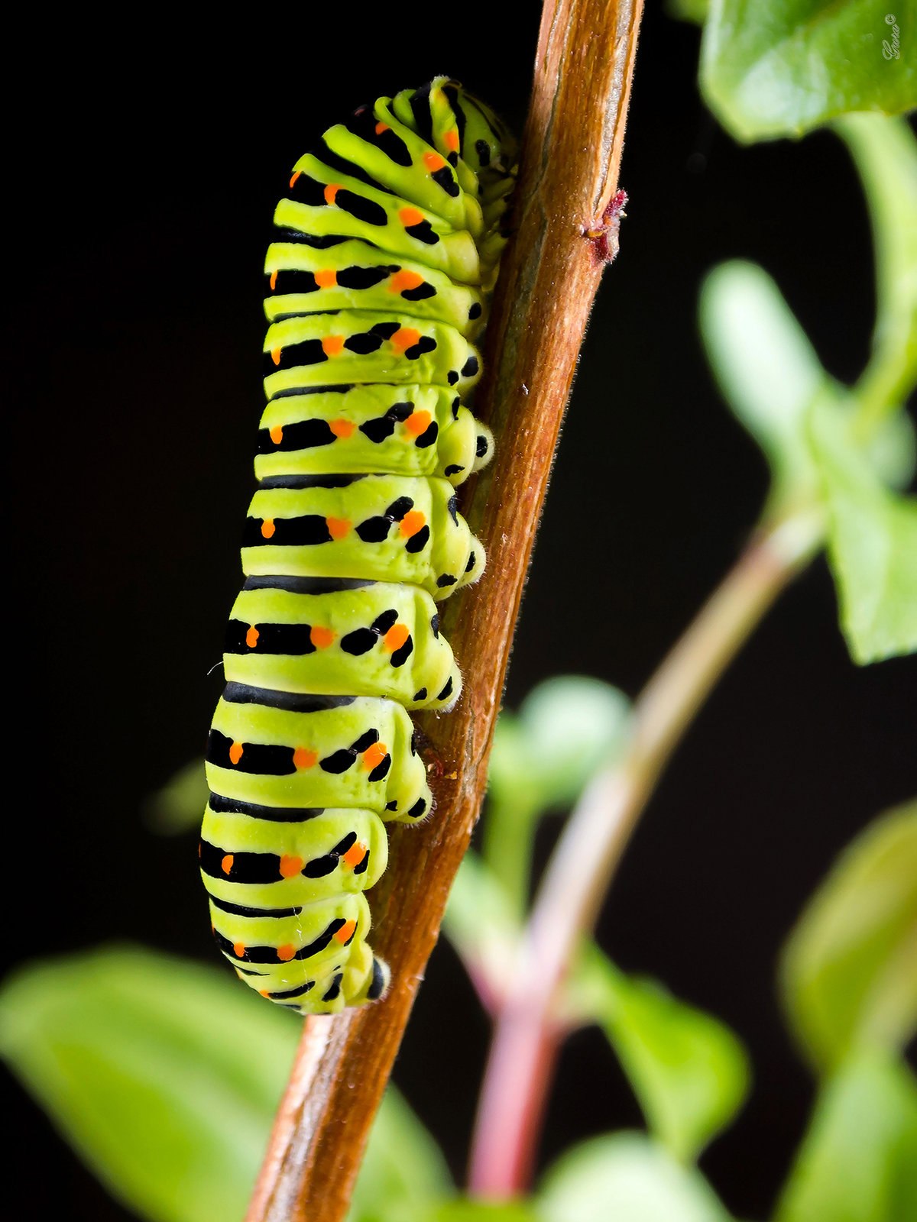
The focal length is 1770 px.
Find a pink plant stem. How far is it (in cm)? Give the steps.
Position in the image: (601, 859)
Endpoints: (474, 1191), (786, 522)
Size in pixels = sqrt((786 - 474)^2 + (1191 - 522)^2) = 738 px
Real size: about 4.4 cm
Depth = focal length * real size / size in pixels = 1770 * 4.4 / 738 = 10.6 cm
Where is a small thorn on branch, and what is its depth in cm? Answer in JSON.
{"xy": [608, 229], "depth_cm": 6.6}
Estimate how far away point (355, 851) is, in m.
0.073
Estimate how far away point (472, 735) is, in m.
0.070
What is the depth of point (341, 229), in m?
0.074
